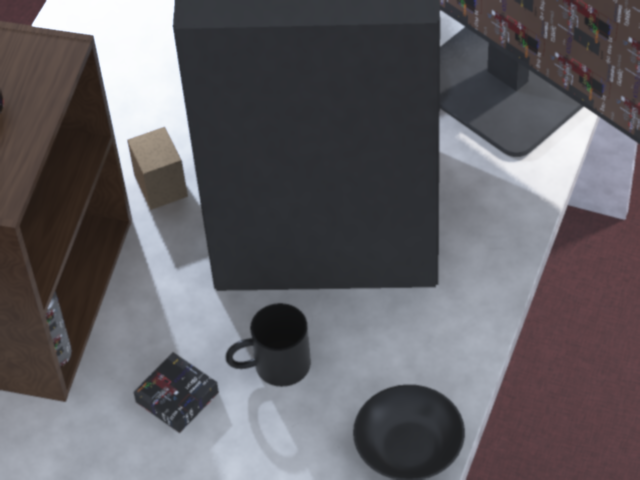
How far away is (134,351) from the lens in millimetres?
2436

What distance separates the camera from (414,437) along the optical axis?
2336mm

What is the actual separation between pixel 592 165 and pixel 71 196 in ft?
3.794

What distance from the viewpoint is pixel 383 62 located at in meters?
2.122

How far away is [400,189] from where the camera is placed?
7.572ft

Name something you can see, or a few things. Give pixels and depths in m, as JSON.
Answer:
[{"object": "mug", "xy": [276, 345], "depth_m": 2.426}, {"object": "bowl", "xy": [409, 432], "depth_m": 2.341}]

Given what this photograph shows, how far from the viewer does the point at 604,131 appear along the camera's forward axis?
313.0cm

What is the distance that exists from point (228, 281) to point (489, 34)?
502 mm

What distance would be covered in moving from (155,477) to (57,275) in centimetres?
27.7

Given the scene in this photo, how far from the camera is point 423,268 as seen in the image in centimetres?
244.0

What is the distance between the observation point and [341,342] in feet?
7.971

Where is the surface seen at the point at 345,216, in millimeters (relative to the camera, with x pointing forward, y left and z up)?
(2353, -32, 29)

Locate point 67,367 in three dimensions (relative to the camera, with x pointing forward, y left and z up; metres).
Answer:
(2.414, 0.322, -0.162)

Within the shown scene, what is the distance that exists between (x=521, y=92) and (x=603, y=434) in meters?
0.671

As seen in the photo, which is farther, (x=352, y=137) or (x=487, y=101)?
(x=487, y=101)

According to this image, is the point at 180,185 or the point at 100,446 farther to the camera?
the point at 180,185

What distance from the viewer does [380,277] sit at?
8.063ft

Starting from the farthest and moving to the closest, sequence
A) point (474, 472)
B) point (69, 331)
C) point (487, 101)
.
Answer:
1. point (474, 472)
2. point (487, 101)
3. point (69, 331)
